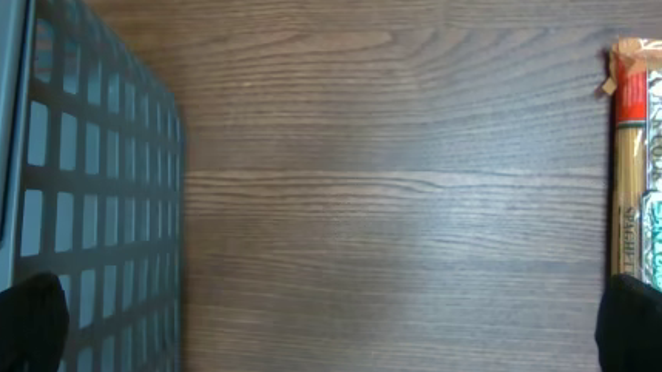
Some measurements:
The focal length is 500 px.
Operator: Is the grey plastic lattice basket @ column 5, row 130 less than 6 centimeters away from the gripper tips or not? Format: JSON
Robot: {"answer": false}
